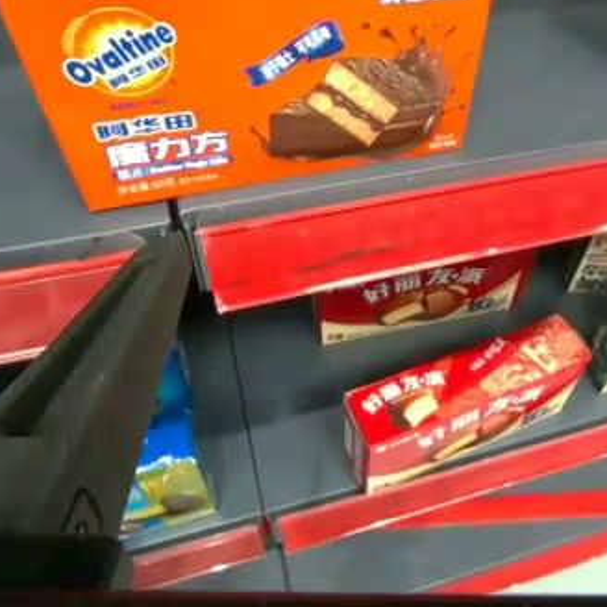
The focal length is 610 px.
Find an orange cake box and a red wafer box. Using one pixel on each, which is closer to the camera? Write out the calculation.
Orange cake box: pixel (250, 61), depth ≈ 24.0 cm
Red wafer box: pixel (432, 411), depth ≈ 55.7 cm
Depths: 24.0 < 55.7
Closer: orange cake box
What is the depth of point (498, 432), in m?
0.631
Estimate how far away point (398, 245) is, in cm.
30.7
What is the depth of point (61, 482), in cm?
7.2
